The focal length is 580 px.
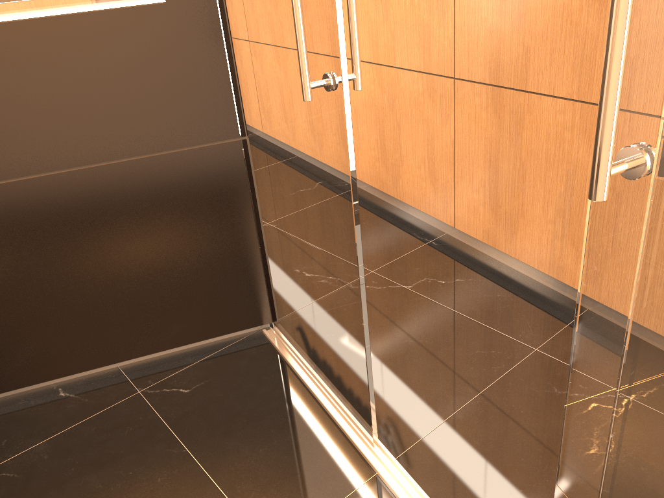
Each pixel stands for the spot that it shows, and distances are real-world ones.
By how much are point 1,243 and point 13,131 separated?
430 millimetres

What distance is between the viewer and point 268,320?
8.72 feet

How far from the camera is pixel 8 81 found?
1946mm

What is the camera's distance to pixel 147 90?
2.09 m

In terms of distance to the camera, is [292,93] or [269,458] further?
[269,458]

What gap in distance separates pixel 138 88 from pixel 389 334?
145 centimetres

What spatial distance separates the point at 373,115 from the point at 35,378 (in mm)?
2403

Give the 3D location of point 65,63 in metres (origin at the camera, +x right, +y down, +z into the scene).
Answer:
(-0.92, -0.64, 1.98)

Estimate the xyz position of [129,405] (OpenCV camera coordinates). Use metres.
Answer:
(-0.82, 0.64, 2.33)

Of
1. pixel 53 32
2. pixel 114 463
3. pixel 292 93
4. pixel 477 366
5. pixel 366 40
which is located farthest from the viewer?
pixel 366 40

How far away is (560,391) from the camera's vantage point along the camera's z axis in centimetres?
217

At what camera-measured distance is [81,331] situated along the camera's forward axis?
2393mm

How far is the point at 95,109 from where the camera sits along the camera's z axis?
6.77 feet

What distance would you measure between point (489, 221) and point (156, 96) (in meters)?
1.74

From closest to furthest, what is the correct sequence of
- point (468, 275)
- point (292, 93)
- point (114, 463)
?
point (292, 93) < point (114, 463) < point (468, 275)

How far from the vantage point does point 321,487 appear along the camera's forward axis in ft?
6.16

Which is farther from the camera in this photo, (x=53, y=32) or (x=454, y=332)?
(x=454, y=332)

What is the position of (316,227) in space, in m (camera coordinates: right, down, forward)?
(-0.05, -0.07, 1.85)

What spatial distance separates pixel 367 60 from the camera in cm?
353

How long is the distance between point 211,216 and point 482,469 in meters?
1.39

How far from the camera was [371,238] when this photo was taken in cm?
347

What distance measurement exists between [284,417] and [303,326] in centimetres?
35

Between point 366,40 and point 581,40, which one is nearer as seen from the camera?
point 581,40
